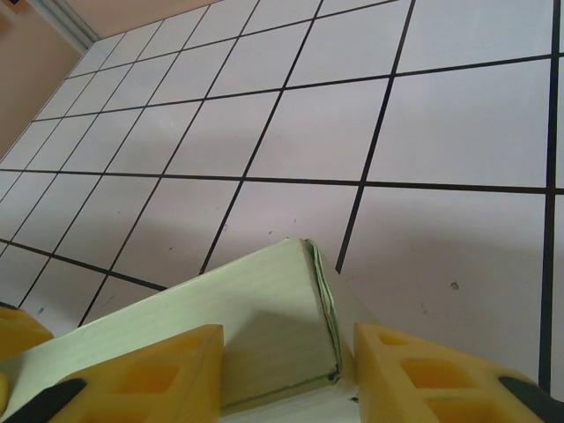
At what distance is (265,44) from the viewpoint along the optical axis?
37.4 centimetres

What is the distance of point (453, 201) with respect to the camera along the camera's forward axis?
0.20 metres

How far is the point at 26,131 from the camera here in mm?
572

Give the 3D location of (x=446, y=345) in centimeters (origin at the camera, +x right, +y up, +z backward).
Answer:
(7.7, -6.1, -16.2)

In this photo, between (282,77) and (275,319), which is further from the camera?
(282,77)

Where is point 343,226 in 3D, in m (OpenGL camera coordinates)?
(0.039, -0.007, -0.219)

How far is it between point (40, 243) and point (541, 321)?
43.2cm

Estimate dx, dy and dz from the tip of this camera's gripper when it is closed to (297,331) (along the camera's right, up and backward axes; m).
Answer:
(0.002, 0.005, 0.005)

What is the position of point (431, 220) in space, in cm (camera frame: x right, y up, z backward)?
(8.4, -0.3, -19.6)

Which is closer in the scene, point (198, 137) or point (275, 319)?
point (275, 319)

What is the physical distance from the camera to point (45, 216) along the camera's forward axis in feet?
1.30

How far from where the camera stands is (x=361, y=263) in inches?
7.92

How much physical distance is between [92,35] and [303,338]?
2.708ft

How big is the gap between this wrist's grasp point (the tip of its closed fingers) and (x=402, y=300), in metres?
0.11

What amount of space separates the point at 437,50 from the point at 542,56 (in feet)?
0.22

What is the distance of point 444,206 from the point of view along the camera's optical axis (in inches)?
7.74

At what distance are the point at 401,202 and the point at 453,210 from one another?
29 mm

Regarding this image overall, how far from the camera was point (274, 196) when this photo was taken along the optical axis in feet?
0.84

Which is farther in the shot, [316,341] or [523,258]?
[523,258]

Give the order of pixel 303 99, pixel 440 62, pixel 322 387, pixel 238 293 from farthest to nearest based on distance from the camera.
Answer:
pixel 303 99, pixel 440 62, pixel 238 293, pixel 322 387

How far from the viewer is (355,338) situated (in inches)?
3.51

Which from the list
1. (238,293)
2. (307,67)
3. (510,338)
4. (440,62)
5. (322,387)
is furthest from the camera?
(307,67)

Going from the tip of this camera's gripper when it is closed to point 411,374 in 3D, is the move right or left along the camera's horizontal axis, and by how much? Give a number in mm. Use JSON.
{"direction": "right", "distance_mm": 24}

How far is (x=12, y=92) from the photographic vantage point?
24.12 inches

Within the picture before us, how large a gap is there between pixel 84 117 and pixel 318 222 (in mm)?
430

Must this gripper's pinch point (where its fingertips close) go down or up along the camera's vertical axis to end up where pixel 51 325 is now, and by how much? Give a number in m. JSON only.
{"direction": "down", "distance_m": 0.060}

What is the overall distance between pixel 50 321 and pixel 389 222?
0.961ft
